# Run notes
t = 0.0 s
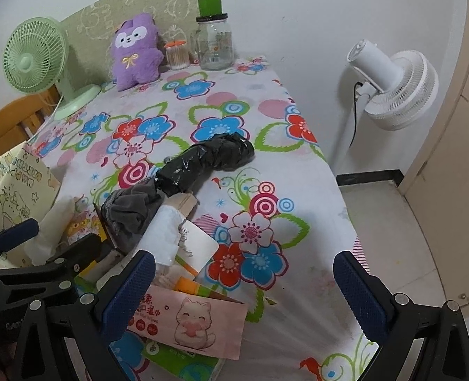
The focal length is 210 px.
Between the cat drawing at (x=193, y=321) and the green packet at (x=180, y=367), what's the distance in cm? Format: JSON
{"value_cm": 3.8}

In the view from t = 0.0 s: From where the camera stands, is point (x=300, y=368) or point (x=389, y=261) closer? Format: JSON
{"value": "point (x=300, y=368)"}

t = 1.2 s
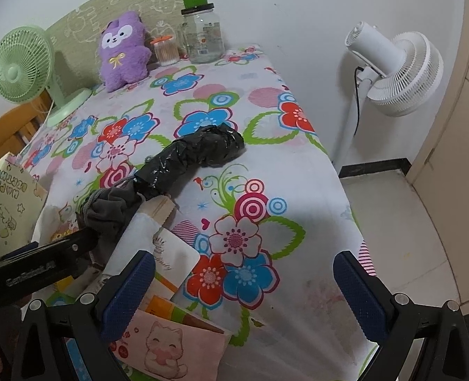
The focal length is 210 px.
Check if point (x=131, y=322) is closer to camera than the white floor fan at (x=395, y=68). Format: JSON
{"value": true}

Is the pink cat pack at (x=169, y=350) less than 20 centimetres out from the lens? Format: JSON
{"value": true}

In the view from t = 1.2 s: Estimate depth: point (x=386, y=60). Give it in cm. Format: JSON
{"value_cm": 36.4}

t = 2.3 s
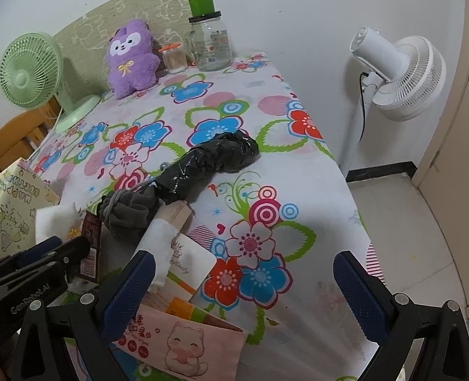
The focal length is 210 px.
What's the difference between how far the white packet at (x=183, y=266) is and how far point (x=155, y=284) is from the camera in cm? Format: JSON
{"value_cm": 3.1}

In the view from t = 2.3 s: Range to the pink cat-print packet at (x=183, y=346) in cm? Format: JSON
{"value_cm": 9.9}

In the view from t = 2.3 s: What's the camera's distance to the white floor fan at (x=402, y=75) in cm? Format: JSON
{"value_cm": 36.4}

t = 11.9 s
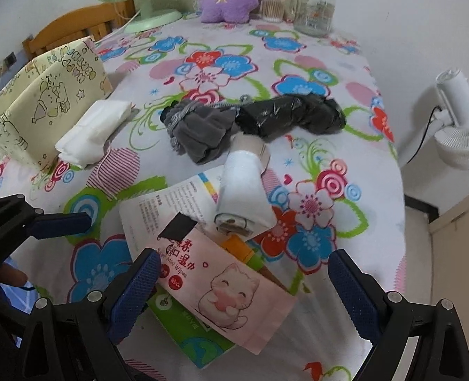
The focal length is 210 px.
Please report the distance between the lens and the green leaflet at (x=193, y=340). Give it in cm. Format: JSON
{"value_cm": 9.8}

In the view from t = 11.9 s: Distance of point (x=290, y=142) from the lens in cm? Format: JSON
{"value_cm": 19.6}

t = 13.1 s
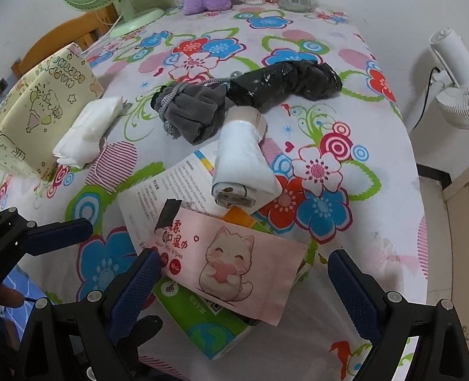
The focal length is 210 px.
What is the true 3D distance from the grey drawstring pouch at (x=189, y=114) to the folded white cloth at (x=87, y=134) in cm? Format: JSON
{"value_cm": 11.3}

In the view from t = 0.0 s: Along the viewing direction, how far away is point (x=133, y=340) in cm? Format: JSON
{"value_cm": 13.2}

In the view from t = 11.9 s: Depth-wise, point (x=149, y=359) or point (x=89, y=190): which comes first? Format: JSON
{"value": "point (x=149, y=359)"}

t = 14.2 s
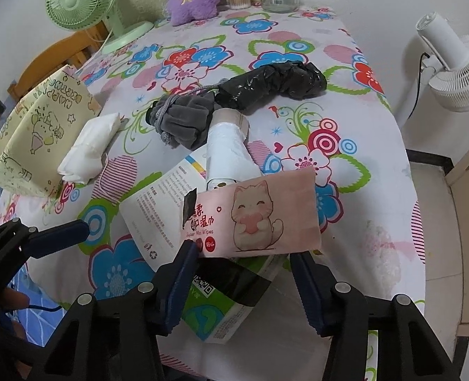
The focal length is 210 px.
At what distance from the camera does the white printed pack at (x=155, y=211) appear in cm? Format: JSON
{"value_cm": 15.3}

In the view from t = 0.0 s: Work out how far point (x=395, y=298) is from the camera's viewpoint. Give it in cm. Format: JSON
{"value_cm": 5.8}

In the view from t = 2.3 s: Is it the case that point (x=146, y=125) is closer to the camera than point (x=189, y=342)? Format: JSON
{"value": false}

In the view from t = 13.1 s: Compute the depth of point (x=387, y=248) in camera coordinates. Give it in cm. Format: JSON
{"value_cm": 11.8}

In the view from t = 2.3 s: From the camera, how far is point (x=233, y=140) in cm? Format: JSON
{"value_cm": 20.8}

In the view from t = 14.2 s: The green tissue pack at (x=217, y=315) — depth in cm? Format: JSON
{"value_cm": 10.6}

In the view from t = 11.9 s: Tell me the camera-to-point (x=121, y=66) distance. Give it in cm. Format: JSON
{"value_cm": 29.7}

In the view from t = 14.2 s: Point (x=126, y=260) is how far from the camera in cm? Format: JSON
{"value_cm": 15.0}

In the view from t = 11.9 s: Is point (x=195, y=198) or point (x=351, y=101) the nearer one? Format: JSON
{"value": "point (x=195, y=198)"}

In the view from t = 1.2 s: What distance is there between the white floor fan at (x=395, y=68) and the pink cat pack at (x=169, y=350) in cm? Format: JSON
{"value_cm": 66.3}

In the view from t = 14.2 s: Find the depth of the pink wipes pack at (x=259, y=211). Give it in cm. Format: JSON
{"value_cm": 10.2}

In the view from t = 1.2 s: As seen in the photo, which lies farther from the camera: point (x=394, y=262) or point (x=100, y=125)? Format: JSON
{"value": "point (x=394, y=262)"}

